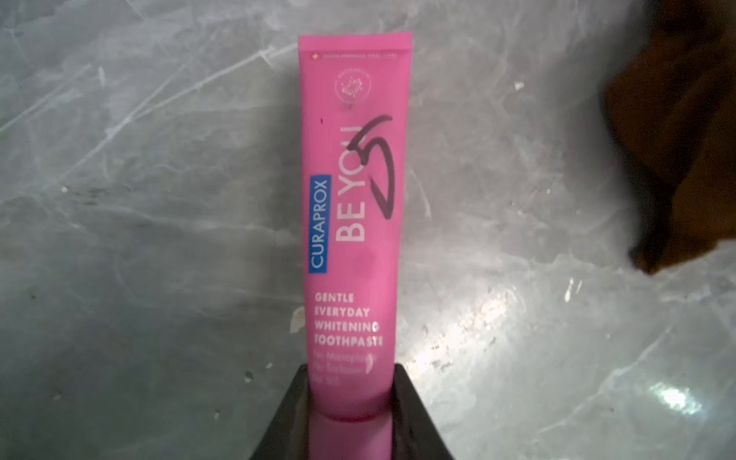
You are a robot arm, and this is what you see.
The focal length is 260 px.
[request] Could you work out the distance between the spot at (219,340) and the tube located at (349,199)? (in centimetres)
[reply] 10.2 centimetres.
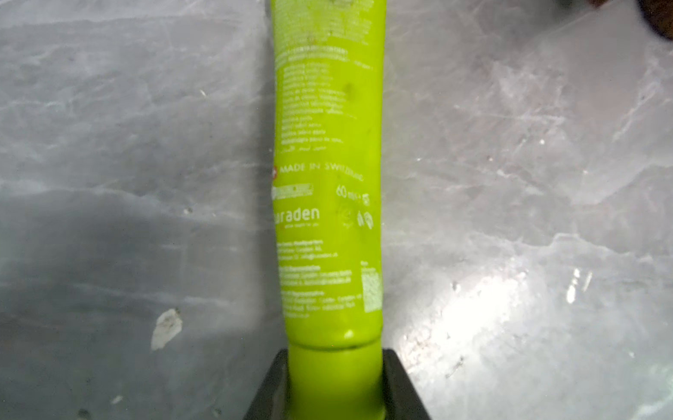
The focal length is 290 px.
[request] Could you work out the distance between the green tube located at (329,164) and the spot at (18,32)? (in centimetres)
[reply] 13.1 centimetres.
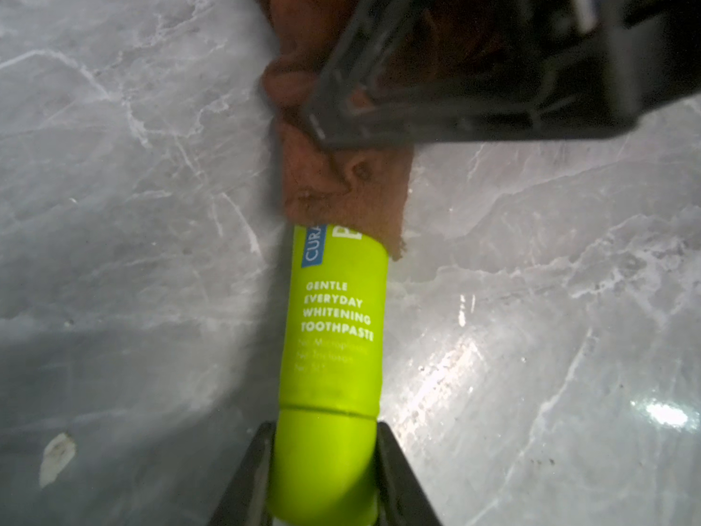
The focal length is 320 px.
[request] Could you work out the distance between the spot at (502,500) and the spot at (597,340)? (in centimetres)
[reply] 7.7 centimetres.
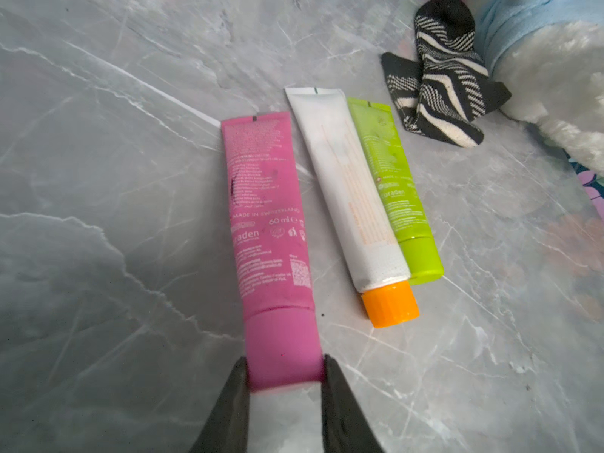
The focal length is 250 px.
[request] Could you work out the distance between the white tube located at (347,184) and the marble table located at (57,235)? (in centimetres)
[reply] 15.4 centimetres.
